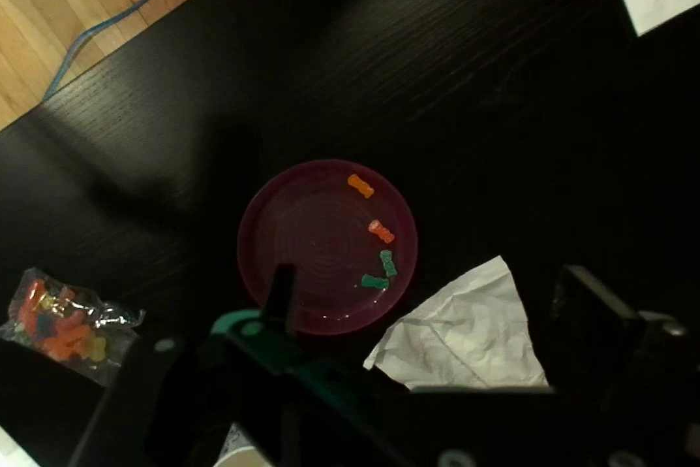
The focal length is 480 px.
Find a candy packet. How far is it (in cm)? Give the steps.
Location: (66, 323)
Opposite edges: (54, 361), (86, 288)
Span in the image = √((86 − 54)² + (361 − 288)²) = 80 px
True span ≈ 8.5 cm
Depth = focal length × true span ÷ span in the image = 480 × 8.5 ÷ 80 = 51.0 cm
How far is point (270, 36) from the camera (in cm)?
46.1
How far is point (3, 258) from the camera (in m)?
0.487
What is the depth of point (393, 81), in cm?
47.8
